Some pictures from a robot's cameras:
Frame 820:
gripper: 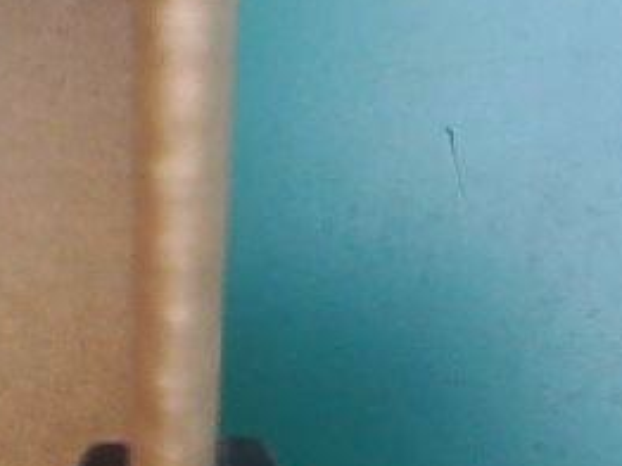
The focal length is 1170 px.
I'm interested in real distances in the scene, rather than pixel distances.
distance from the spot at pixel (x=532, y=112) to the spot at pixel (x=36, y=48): 20 cm
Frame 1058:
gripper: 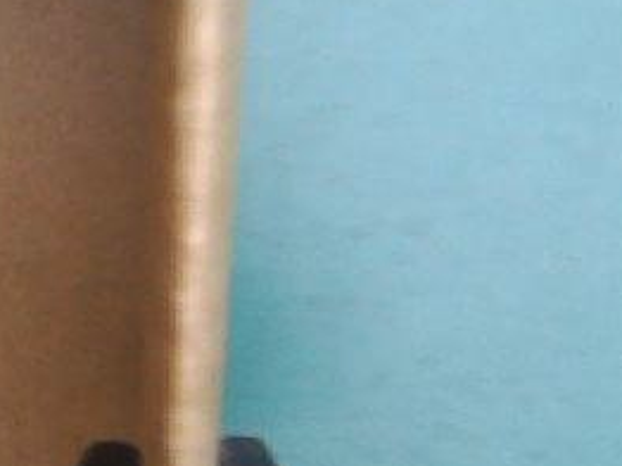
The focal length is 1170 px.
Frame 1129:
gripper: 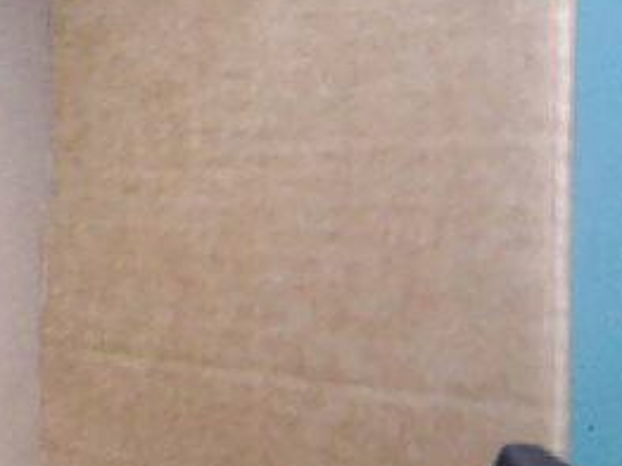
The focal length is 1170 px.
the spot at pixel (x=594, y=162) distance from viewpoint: 28 cm
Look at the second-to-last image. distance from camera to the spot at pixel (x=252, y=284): 23 cm
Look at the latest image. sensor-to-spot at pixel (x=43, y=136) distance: 27 cm
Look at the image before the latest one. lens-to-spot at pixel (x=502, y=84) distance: 24 cm
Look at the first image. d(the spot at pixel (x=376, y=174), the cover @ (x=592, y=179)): 6 cm
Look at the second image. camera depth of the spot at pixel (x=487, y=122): 24 cm
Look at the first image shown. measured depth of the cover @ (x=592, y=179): 33 cm
